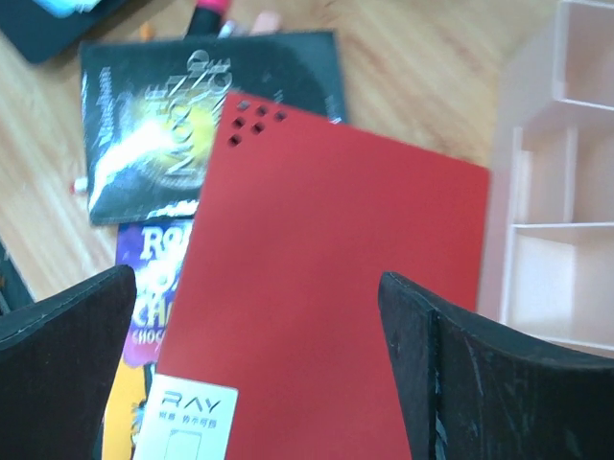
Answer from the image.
**Question:** Across the image, toward the black book located at <157, 83>, which way does the red cover located at <336, 205> need to go? Left or right?
**Answer:** Left.

**Question:** In image coordinates, must the red cover located at <336, 205> move up or down to reach the black book located at <157, 83>?
**Answer:** Up.

**Question:** Does 9 centimeters of forward motion undershoot the black book located at <157, 83>, in terms of where the gripper's fingertips end up? Write 1 for yes and 0 for no.
**Answer:** 1

